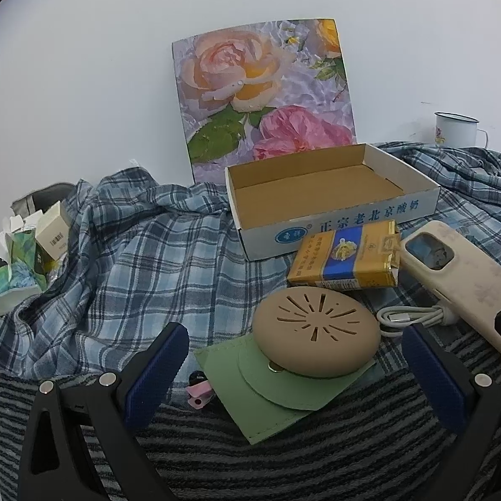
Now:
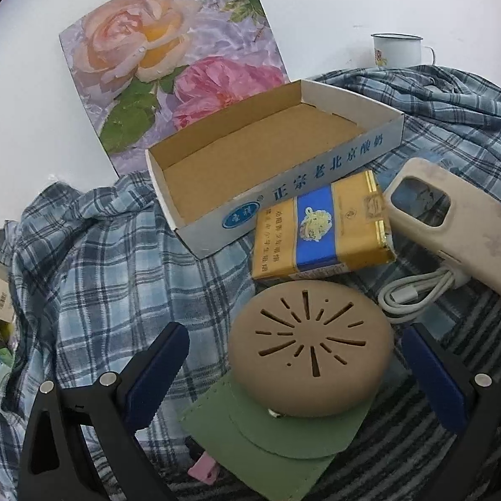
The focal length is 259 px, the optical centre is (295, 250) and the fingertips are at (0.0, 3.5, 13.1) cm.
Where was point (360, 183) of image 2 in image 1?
[383, 227]
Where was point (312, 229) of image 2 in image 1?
[341, 252]
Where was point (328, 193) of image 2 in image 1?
[359, 231]
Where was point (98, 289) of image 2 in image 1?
[155, 259]
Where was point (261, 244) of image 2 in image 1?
[300, 257]
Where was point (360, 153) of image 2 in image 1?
[396, 212]
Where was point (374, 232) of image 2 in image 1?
[383, 260]
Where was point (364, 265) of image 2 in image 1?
[371, 284]
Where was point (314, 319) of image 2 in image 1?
[324, 313]
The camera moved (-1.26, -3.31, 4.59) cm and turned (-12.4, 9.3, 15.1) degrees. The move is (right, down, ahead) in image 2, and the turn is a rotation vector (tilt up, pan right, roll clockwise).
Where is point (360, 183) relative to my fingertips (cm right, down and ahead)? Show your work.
Match in image 1: (383, 227)
Lens distortion: too large to triangulate
Estimated depth ≈ 14.7 cm
Right of the camera ≈ 3.8 cm
Down from the camera ≈ -4.0 cm
From the fingertips = (right, down, depth) - fingertips = (3.8, -4.0, 14.7) - (0.0, 3.5, 13.1) = (3.8, -7.5, 1.6) cm
If I closed now, would that point be between the fingertips? no
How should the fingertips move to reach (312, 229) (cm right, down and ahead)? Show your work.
Match in image 1: (341, 252)
Lens distortion: small
Without the rotation = (341, 252) rotated by (12.4, -9.3, -15.1) degrees = (291, 189)
Parallax in y = 189 - 229 = -40 px
Pixels from centre = 189 - 250 = -61 px
Depth = (focal length * move down - pixels from centre * move ahead) / parallax = (259 * (-3.31) - (-61) * 4.59) / (-40) = (-857.29 - (-279.99)) / (-40) = -577.3 / (-40) = 14.4 cm
Right of the camera = (x - centre x) * depth / focal length = (312 - 295) * 14.4 / 259 = 0.9 cm
Down from the camera = (y - centre y) * depth / focal length = (229 - 250) * 14.4 / 259 = -1.2 cm
From the fingertips = (right, down, depth) - fingertips = (0.9, -1.2, 14.4) - (0.0, 3.5, 13.1) = (0.9, -4.7, 1.3) cm
If I closed now, would that point be between the fingertips? no
